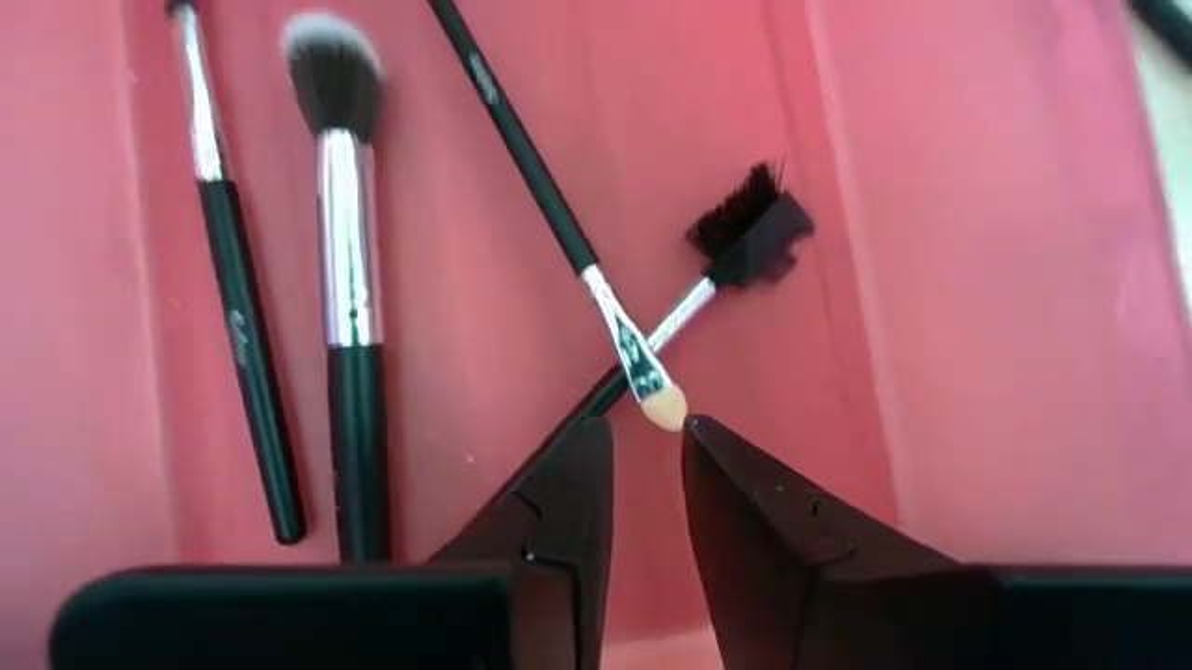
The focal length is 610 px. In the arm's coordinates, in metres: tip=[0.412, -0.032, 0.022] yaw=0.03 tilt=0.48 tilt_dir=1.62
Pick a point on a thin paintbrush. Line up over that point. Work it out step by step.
Thin paintbrush: pixel (656, 391)
Going straight down, the gripper lands at: (645, 439)
Error right in the image ≈ 0.002 m
Error up in the image ≈ 0.011 m
Image right, in the arm's axes = (cos(yaw), sin(yaw)) = (cos(0.03), sin(0.03)) = (1.000, 0.030)
Image up, in the arm's axes = (-sin(yaw), cos(yaw)) = (-0.030, 1.000)
Move = error right * image right + error up * image up = 0.002 * (1.000, 0.030) + 0.011 * (-0.030, 1.000) = (0.002, 0.011) m
New position = tip + move = (0.412, -0.032) + (0.002, 0.011) = (0.414, -0.021) m
Length of the move = sqrt(0.002^2 + 0.011^2) = 0.011 m
Lined up before the move (within 0.02 m)? 0.011 < 0.02, so yes
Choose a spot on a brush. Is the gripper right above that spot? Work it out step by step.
Brush: pixel (216, 187)
Going straight down, the gripper lands at: (645, 439)
Error right in the image ≈ -0.095 m
Error up in the image ≈ 0.056 m
Image right, in the arm's axes = (cos(yaw), sin(yaw)) = (cos(0.03), sin(0.03)) = (1.000, 0.030)
Image up, in the arm's axes = (-sin(yaw), cos(yaw)) = (-0.030, 1.000)
Move = error right * image right + error up * image up = -0.095 * (1.000, 0.030) + 0.056 * (-0.030, 1.000) = (-0.097, 0.053) m
New position = tip + move = (0.412, -0.032) + (-0.097, 0.053) = (0.315, 0.021) m
Length of the move = sqrt((-0.097)^2 + 0.053^2) = 0.111 m
Lined up (within 0.02 m)? 0.111 >= 0.02, so no
